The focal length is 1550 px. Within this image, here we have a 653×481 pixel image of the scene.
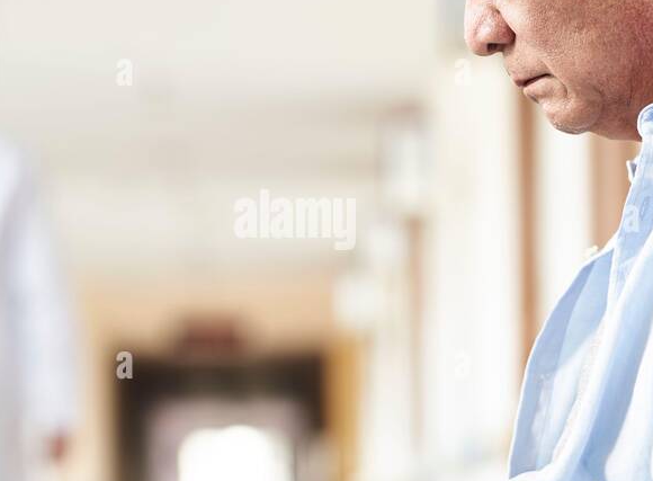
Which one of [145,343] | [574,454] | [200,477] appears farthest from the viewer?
[200,477]

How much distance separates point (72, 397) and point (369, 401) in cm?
929

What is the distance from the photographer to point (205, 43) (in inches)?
256

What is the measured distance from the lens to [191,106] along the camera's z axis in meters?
7.67

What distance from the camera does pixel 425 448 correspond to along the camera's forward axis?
736 centimetres

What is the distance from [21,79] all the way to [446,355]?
2407mm

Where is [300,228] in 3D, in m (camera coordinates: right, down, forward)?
(-0.13, -0.06, 7.59)

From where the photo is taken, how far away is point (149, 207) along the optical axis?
34.8 feet

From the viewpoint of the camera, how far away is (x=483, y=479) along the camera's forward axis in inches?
193

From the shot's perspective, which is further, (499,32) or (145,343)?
(145,343)

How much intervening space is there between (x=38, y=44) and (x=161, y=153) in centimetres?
221

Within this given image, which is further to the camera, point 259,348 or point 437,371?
point 259,348

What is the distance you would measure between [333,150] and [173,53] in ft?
7.10

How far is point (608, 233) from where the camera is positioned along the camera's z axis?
8.65 feet

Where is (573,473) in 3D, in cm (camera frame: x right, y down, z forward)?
(15, 14, 97)

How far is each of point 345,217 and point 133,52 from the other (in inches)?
166

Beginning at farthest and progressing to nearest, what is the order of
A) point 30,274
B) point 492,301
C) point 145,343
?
point 145,343 > point 492,301 > point 30,274

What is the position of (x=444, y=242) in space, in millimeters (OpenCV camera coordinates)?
(505, 10, 6693)

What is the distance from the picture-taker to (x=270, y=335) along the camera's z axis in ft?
53.6

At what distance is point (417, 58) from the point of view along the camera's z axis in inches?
269

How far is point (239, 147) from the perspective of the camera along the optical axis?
857 centimetres

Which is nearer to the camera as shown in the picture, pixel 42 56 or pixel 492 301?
pixel 492 301

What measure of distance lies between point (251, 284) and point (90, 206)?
454 cm
